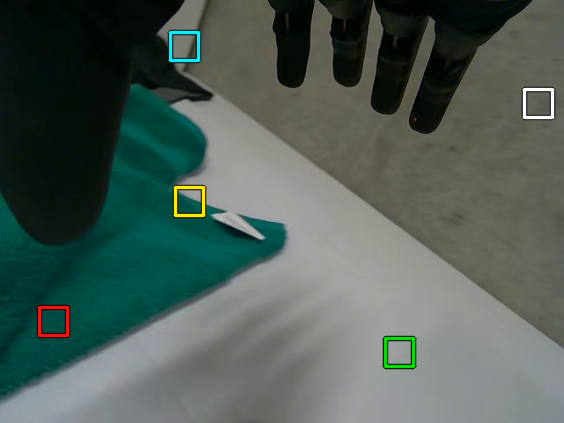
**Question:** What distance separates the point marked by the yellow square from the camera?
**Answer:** It's about 34.1 cm away.

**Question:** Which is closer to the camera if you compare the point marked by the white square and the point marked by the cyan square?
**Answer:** The closer one is the point marked by the white square.

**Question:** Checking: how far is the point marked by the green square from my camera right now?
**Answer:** Maybe 32.9 cm.

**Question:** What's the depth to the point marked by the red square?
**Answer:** Around 20.3 cm.

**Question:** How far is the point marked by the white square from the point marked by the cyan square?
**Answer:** About 80.1 cm apart.

